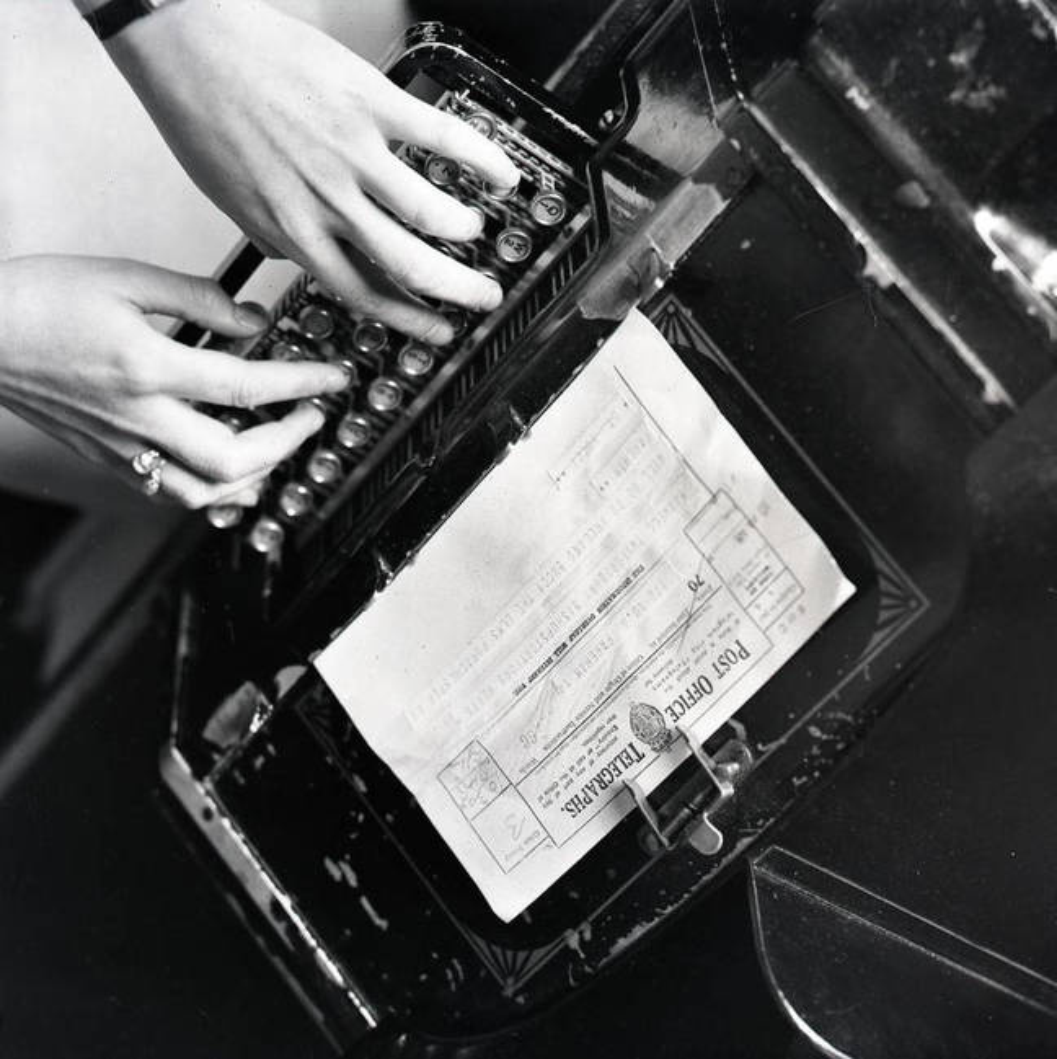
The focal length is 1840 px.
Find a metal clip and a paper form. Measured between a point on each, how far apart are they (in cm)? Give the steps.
Metal clip: pixel (698, 797), depth ~ 73.7 cm
Paper form: pixel (584, 617), depth ~ 74.7 cm
Offset across the image ~ 8.5 cm
Depth offset = 74.7 - 73.7 = 1.0 cm
Distance = sqrt(offset across the image**2 + depth offset**2) = sqrt(8.5**2 + 1.0**2) = 8.6 cm
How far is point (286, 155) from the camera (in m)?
0.764
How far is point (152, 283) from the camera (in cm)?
81.5
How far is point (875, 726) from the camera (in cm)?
71.4
